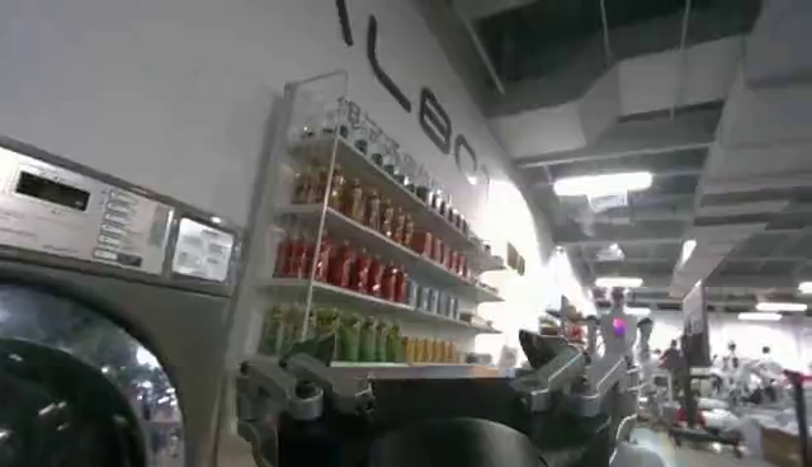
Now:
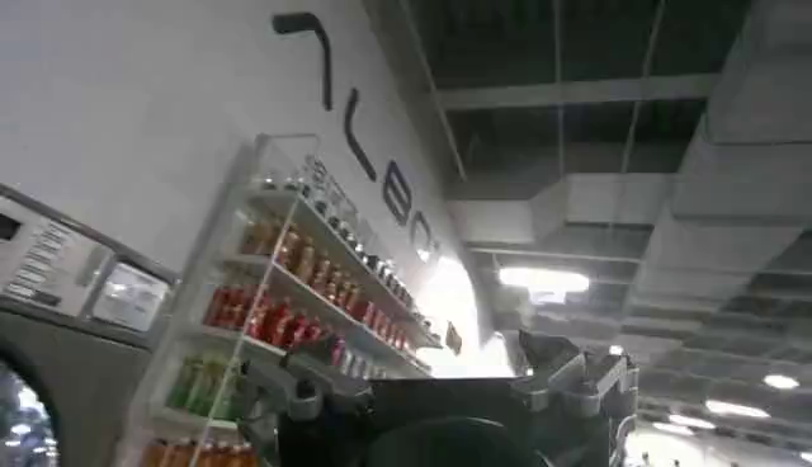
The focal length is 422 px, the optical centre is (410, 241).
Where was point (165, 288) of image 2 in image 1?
[231, 239]
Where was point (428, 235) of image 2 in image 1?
[473, 158]
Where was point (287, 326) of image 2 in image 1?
[351, 267]
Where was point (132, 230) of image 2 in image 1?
[191, 199]
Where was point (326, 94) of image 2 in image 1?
[345, 32]
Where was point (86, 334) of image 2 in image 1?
[172, 289]
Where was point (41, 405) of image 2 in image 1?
[155, 359]
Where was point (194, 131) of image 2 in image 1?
[224, 91]
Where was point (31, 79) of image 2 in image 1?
[65, 69]
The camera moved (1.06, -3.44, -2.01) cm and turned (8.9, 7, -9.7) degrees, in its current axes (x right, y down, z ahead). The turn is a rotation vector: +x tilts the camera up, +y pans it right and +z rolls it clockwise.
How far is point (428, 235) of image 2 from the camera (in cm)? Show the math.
Match in image 1: (473, 158)
Lens distortion: small
Corrected for the turn = (473, 158) rotated by (-8.9, -7, 9.7) degrees = (428, 232)
Disparity in y = 232 - 235 = -3 px, too small to triangulate
Estimated depth ≈ 489.8 cm
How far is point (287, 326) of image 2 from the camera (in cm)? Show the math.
Match in image 1: (351, 267)
Lens distortion: small
Corrected for the turn = (351, 267) rotated by (-8.9, -7, 9.7) degrees = (286, 320)
Disparity in y = 320 - 326 = -6 px, too small to triangulate
Estimated depth ≈ 210.7 cm
